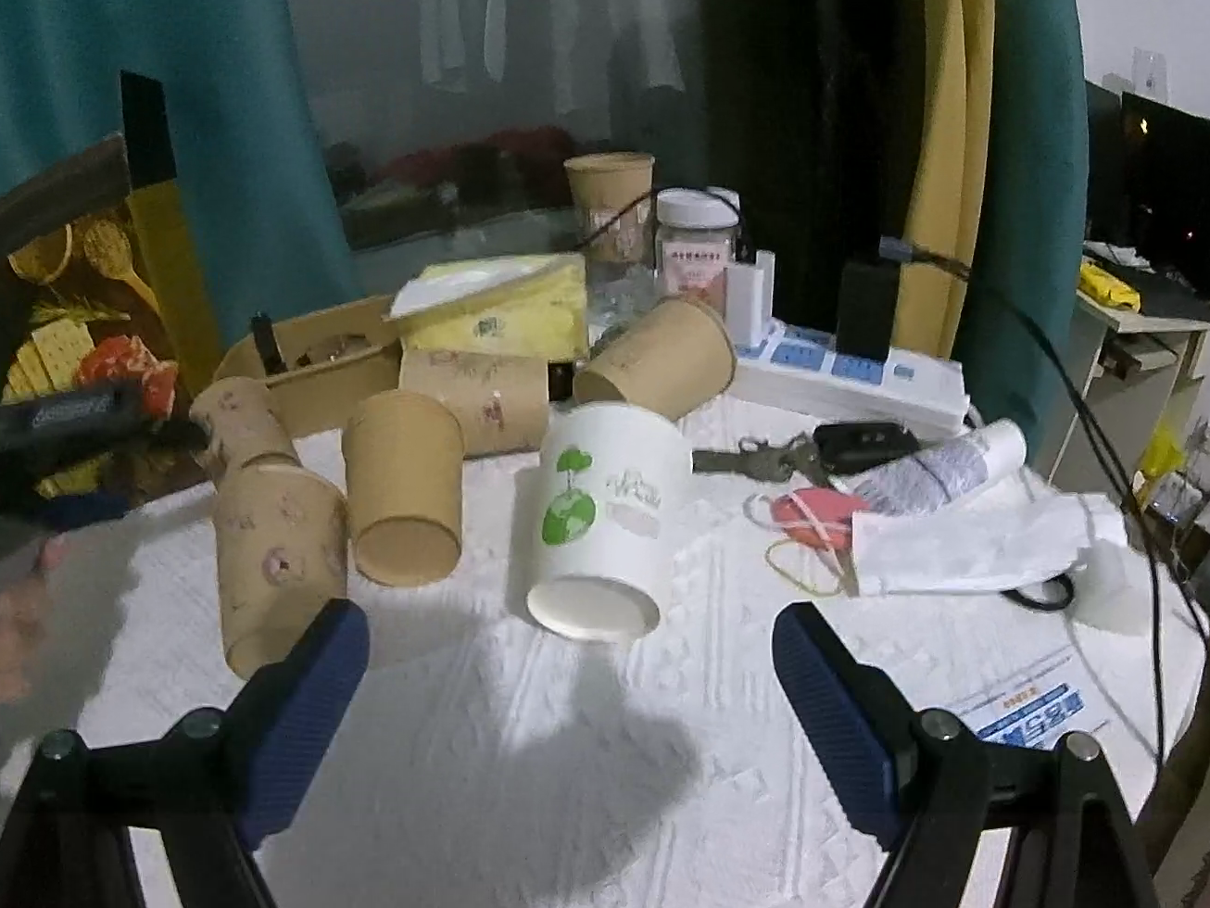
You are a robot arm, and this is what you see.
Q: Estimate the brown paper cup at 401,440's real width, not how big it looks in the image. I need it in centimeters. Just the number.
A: 5.5
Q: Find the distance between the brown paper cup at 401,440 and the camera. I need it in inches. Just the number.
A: 10.7
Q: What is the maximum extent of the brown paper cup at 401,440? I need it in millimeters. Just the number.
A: 100
